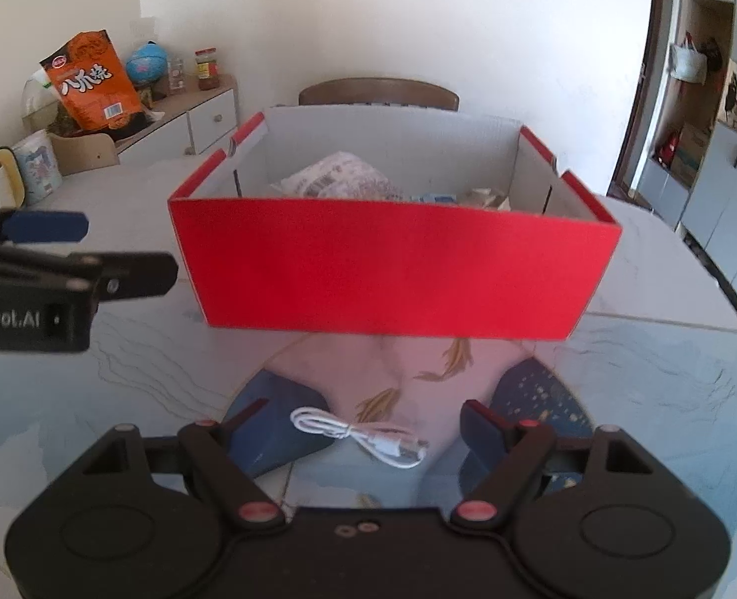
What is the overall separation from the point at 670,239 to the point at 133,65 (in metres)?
1.379

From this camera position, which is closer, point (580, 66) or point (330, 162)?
point (330, 162)

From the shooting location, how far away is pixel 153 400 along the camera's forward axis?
214 millimetres

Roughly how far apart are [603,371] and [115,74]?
840 mm

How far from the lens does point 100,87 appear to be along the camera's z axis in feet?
1.594

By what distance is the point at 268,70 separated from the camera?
0.966 metres

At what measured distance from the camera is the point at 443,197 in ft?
1.265

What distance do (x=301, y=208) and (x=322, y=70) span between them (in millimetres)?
1016

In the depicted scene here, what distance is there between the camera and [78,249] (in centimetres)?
35.0

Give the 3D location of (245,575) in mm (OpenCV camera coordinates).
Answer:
(-17, 39, 39)

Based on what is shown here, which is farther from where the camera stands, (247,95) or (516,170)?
(247,95)

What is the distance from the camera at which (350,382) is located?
23.3 centimetres

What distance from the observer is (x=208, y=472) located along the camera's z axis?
0.065 metres

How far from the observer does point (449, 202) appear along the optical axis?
0.379m

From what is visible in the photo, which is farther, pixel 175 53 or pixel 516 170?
pixel 175 53

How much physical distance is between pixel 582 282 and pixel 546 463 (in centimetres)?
18.2

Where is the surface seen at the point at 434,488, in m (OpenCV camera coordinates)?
(0.036, 0.103, 0.181)

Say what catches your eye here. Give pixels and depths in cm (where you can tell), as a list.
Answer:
- red cardboard box (392, 272): 22.0 cm
- coiled white USB cable (372, 438)
- orange bag (96, 82): 47.3 cm
- low cabinet (198, 123): 83.4 cm
